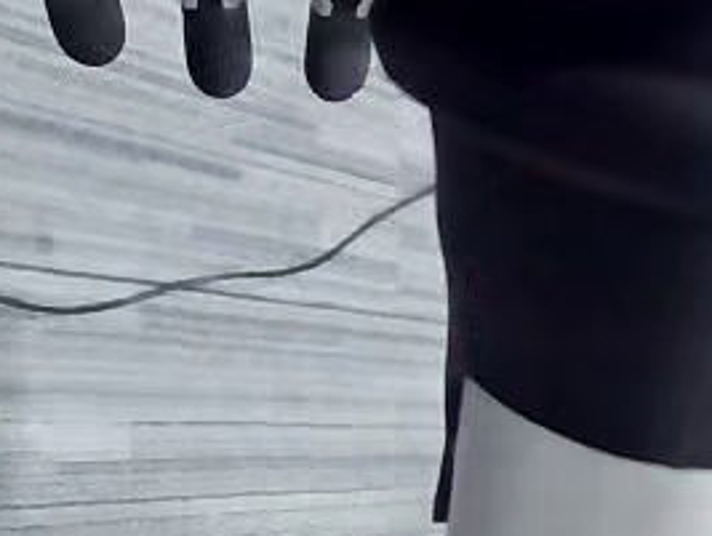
1. Is the spot at (97, 78) more distant from the camera than 0.28 m? (Y/N)
Y
2. how far away is the spot at (572, 393) from the camera in this shot
[m]
0.077 m
3. In this picture, how far from the camera is the spot at (492, 193), in m?
0.073 m
4. Estimate, in the real 3D scene, the distance from the spot at (646, 337) to the spot at (342, 174). [m]
0.746 m
5. Nearer to camera: the spot at (486, 110), or the spot at (342, 174)?
The spot at (486, 110)
6. I want to know how far the spot at (646, 337) is from the camera. [m]
0.071 m
